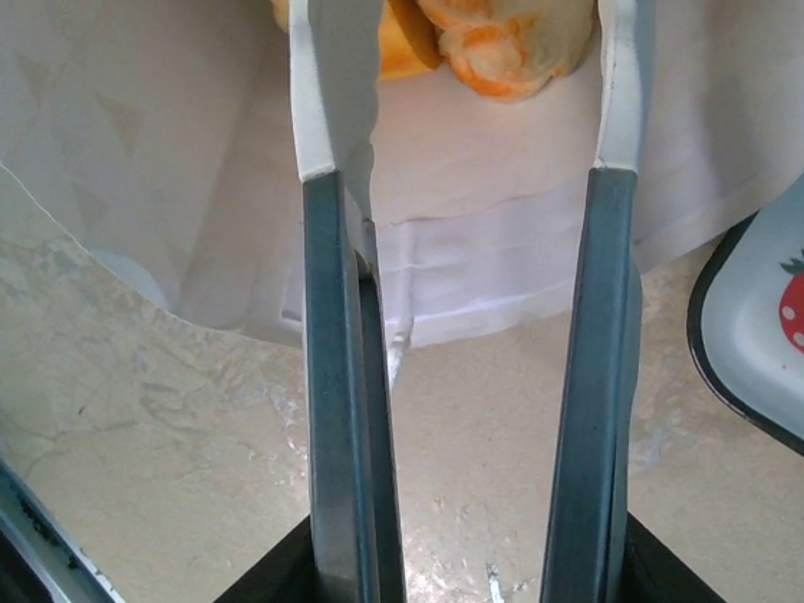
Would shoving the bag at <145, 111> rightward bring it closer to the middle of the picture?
yes
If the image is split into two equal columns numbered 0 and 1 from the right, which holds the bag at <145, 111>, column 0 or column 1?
column 1
